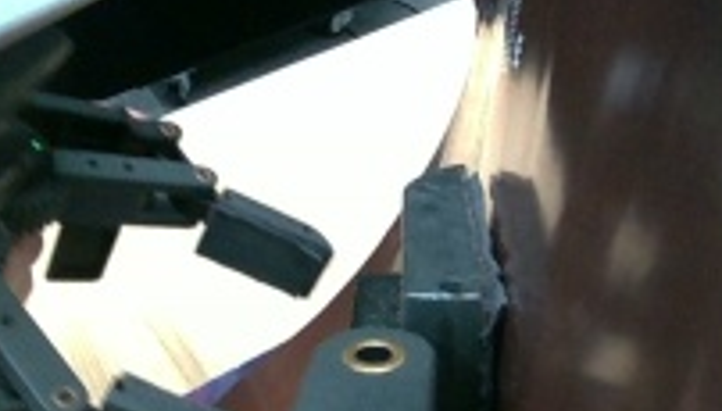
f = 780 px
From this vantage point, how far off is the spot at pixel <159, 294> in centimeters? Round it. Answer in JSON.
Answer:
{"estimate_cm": 34}
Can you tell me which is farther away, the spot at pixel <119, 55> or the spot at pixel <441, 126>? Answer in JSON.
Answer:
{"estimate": "spot at pixel <119, 55>"}
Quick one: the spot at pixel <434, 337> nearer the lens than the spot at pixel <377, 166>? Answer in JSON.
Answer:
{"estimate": true}
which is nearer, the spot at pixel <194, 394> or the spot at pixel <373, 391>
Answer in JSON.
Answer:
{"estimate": "spot at pixel <373, 391>"}
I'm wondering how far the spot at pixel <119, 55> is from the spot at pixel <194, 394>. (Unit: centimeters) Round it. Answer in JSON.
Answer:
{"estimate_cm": 127}
